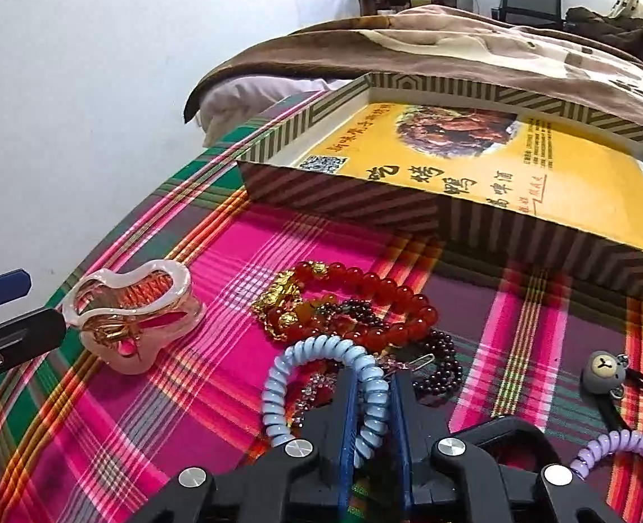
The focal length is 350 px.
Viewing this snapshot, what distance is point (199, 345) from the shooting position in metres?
0.170

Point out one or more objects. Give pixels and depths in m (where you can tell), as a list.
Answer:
- bear charm [604, 367]: 0.103 m
- shallow striped box [486, 215]: 0.158 m
- red bead bracelet [373, 299]
- purple spiral tie [632, 457]
- light blue spiral hair tie [304, 356]

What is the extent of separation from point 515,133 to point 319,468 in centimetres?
31.8

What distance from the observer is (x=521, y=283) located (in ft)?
0.520

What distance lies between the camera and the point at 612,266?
0.131 meters

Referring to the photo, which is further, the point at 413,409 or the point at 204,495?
the point at 413,409

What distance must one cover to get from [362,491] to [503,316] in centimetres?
10.2

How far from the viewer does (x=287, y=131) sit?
27.6 centimetres

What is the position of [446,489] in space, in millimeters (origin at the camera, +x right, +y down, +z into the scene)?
(26, 50, 61)

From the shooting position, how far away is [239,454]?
0.411 ft

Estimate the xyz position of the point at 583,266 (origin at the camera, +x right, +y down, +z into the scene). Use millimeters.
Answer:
(135, 0, 143)

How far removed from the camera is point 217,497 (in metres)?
0.061

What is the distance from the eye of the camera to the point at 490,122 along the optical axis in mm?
294

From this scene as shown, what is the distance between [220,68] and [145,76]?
2.200ft

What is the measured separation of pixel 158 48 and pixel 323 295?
4.649ft

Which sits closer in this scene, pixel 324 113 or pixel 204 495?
pixel 204 495

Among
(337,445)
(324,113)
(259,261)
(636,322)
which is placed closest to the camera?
(337,445)

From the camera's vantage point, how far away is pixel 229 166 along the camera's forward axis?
1.031 feet
